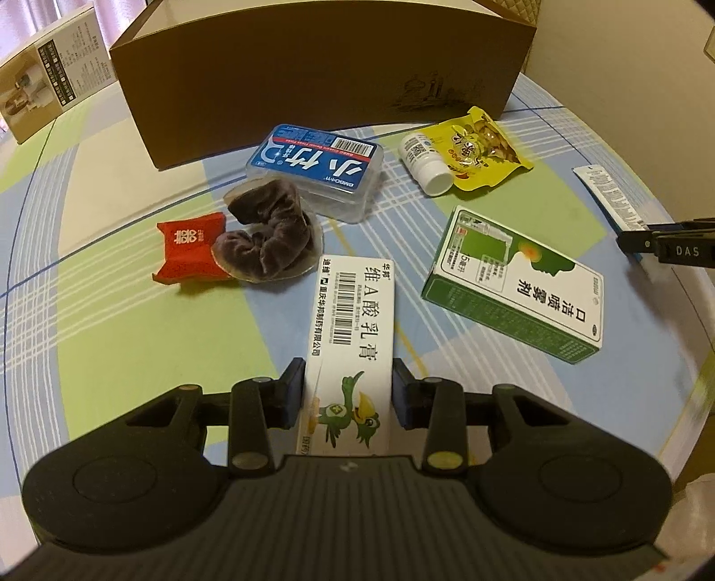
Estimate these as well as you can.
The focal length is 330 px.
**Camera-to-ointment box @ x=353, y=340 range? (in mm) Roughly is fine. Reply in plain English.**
About 147 millimeters from the camera.

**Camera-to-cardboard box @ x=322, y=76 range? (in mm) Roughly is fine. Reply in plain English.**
About 212 millimeters from the camera.

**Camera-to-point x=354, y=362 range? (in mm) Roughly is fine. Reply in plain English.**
About 142 millimeters from the camera.

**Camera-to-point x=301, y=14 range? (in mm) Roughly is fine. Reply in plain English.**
About 162 millimeters from the camera.

